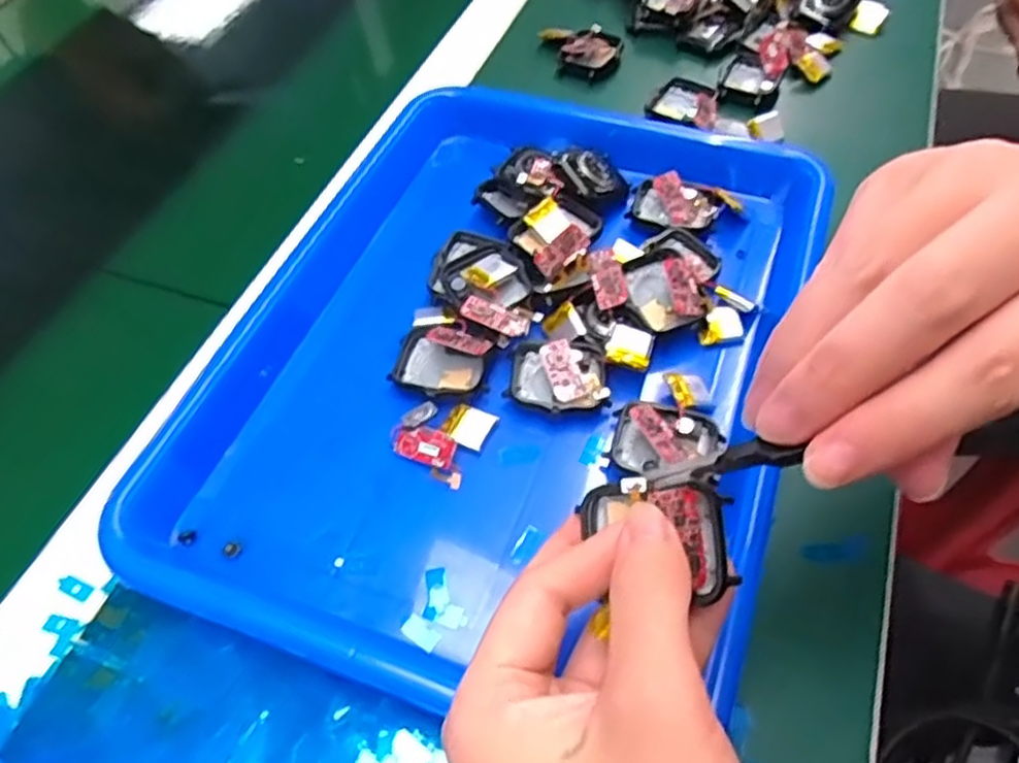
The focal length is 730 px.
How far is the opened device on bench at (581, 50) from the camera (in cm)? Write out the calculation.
Opposite edges: (541, 42), (623, 42)
Actual size ≈ 5.8 cm
Apparent size = 623 - 541 = 82 px
Depth = focal length * actual size / apparent size = 730 * 5.8 / 82 = 51.6 cm
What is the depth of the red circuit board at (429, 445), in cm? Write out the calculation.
Opposite edges: (394, 438), (455, 454)
Actual size ≈ 2.8 cm
Apparent size = sqrt((455 - 394)^2 + (454 - 438)^2) = 63 px
Depth = focal length * actual size / apparent size = 730 * 2.8 / 63 = 32.4 cm
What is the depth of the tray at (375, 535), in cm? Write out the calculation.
Opposite edges: (106, 503), (750, 632)
Actual size ≈ 31.7 cm
Apparent size = sqrt((750 - 106)^2 + (632 - 503)^2) = 657 px
Depth = focal length * actual size / apparent size = 730 * 31.7 / 657 = 35.2 cm
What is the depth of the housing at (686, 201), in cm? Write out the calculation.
Opposite edges: (638, 185), (742, 213)
Actual size ≈ 5.9 cm
Apparent size = sqrt((742 - 638)^2 + (213 - 185)^2) = 108 px
Depth = focal length * actual size / apparent size = 730 * 5.9 / 108 = 39.9 cm
